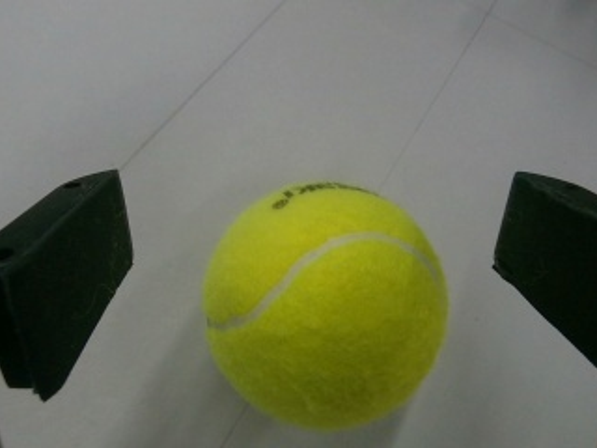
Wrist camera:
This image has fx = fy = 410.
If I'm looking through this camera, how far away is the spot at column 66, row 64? approximately 17.6 cm
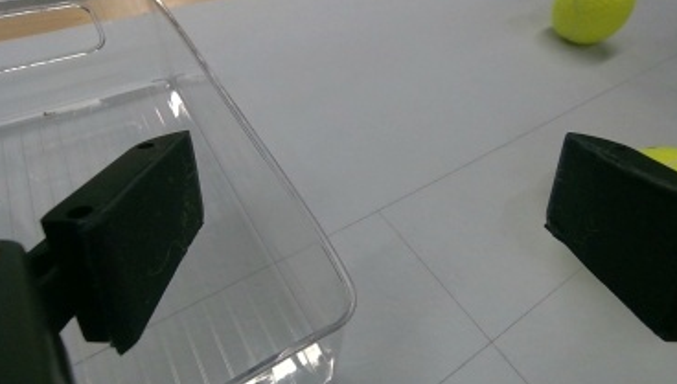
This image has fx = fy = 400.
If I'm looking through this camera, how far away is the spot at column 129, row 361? approximately 17.8 cm
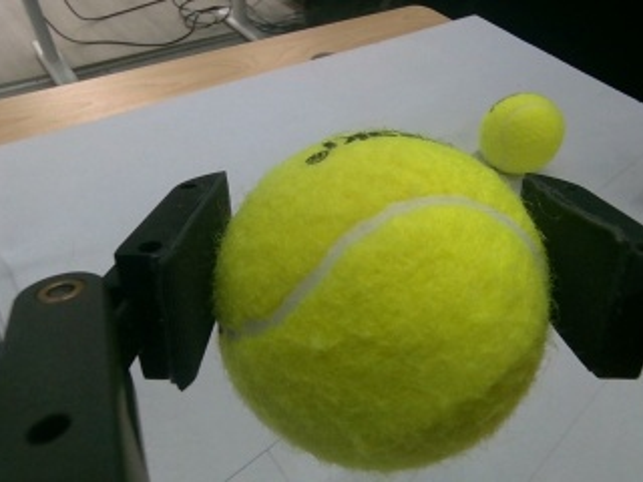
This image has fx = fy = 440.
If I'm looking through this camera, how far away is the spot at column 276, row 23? approximately 206.9 cm
